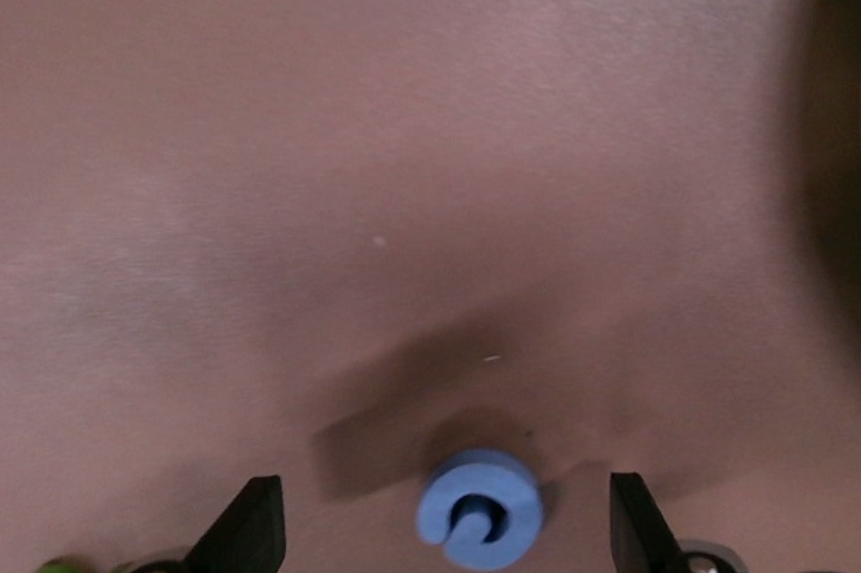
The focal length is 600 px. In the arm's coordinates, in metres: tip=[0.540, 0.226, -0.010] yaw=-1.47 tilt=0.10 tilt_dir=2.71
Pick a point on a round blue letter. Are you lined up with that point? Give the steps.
Round blue letter: at (476, 508)
Spot straight below the gripper: (446, 488)
Gap right in the picture: about 0.009 m
Gap up in the picture: about 0.000 m
Picture right, in the arm's axes = (cos(yaw), sin(yaw)) = (cos(-1.47), sin(-1.47)) = (0.101, -0.995)
Picture up, in the arm's axes = (-sin(yaw), cos(yaw)) = (0.995, 0.101)
Move = gap right * picture right + gap up * picture up = 0.009 * (0.101, -0.995) + 0.000 * (0.995, 0.101) = (0.001, -0.009) m
New position = tip + move = (0.540, 0.226) + (0.001, -0.009) = (0.541, 0.217) m
Distance to move = sqrt(0.001^2 + (-0.009)^2) = 0.009 m
Lined up (within 0.02 m)? 0.009 < 0.02, so yes
